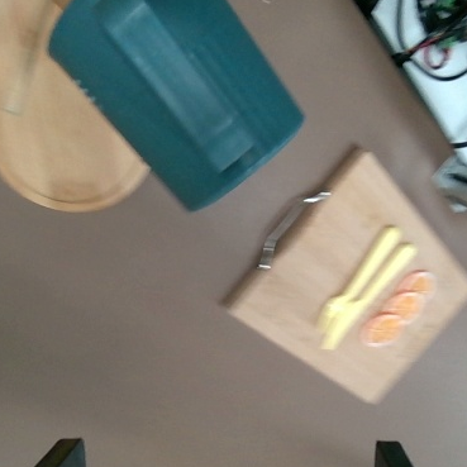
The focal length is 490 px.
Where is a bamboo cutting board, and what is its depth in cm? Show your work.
Location: (280, 300)
Endpoints: (299, 357), (419, 215)
Span in pixels = sqrt((419 - 299)^2 + (357 - 215)^2) = 186 px
Actual span ≈ 24.0 cm
Depth = focal length * actual span / span in pixels = 490 * 24.0 / 186 = 63.2 cm
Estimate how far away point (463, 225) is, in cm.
69.4
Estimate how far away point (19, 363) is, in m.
0.495
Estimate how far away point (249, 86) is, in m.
0.210
